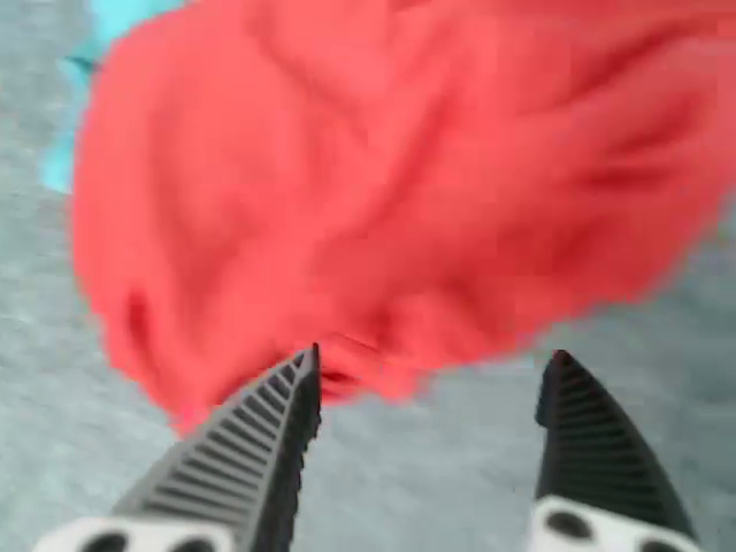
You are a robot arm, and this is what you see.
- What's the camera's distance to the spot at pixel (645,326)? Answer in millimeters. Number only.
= 230
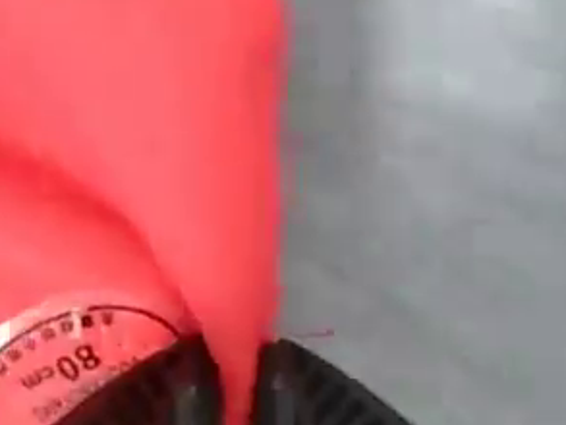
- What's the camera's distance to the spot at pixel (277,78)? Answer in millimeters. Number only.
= 137
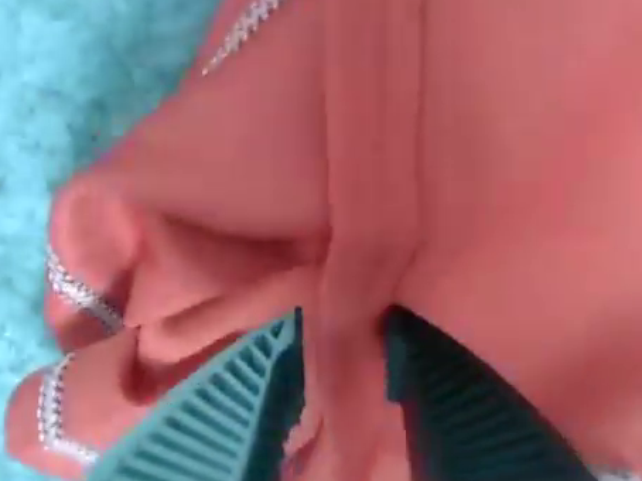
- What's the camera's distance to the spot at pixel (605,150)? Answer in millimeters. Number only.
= 130
